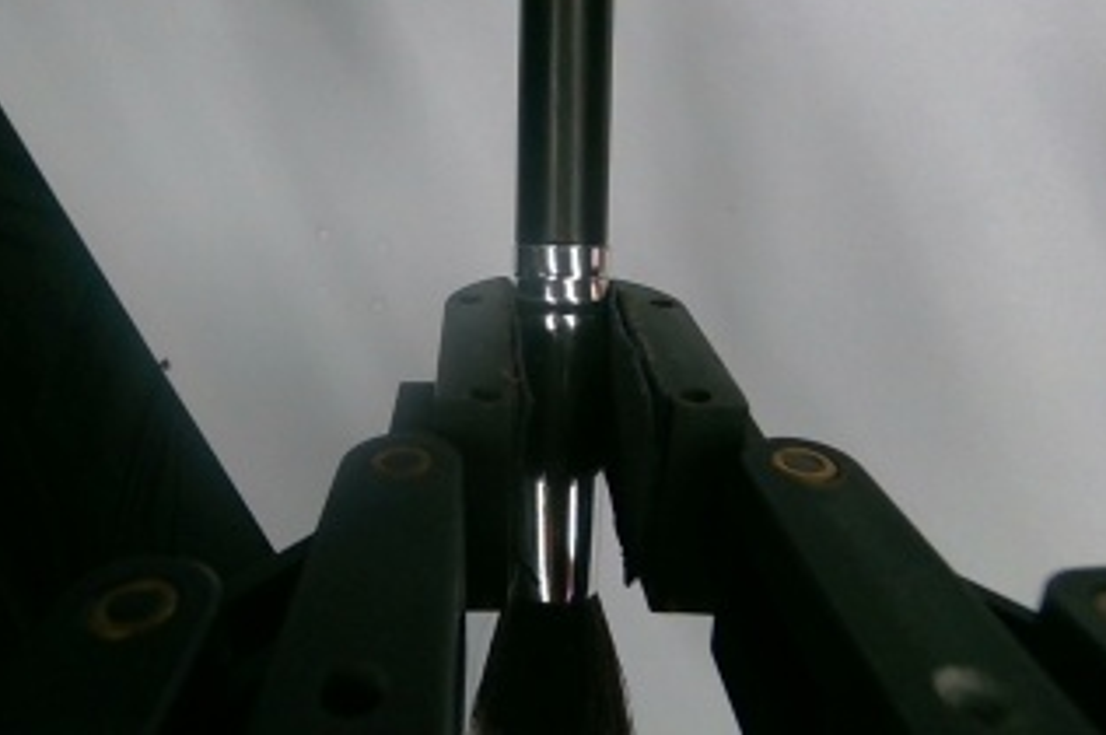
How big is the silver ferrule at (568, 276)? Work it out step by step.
Real size ≈ 1.0 cm
Edge pixels: (516, 276), (607, 276)
Apparent size = 607 - 516 = 91 px
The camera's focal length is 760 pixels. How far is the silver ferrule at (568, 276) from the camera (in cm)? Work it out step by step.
Depth = focal length * real size / apparent size = 760 * 1.0 / 91 = 8.4 cm
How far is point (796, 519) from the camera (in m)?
0.062
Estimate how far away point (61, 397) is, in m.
0.271
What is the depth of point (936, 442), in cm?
19.5
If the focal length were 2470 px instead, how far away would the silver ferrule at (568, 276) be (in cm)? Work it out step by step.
Depth = focal length * real size / apparent size = 2470 * 1.0 / 91 = 27.1 cm
